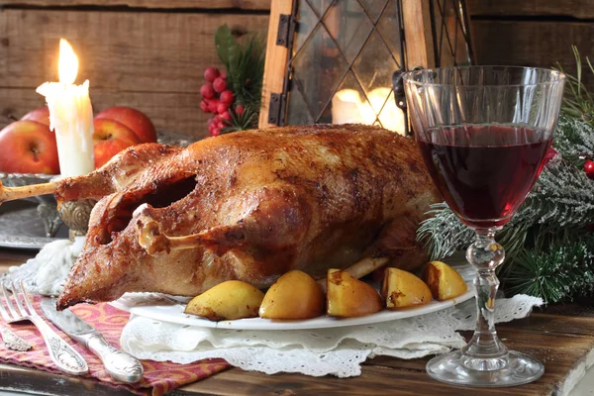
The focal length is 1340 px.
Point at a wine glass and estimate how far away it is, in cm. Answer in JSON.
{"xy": [483, 185], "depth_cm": 83.4}
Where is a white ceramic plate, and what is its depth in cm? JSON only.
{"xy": [176, 315], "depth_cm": 92.3}
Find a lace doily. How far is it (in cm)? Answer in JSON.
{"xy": [313, 343], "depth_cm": 90.4}
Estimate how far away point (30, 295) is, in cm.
104.1
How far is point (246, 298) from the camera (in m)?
0.920
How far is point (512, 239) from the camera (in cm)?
101.3
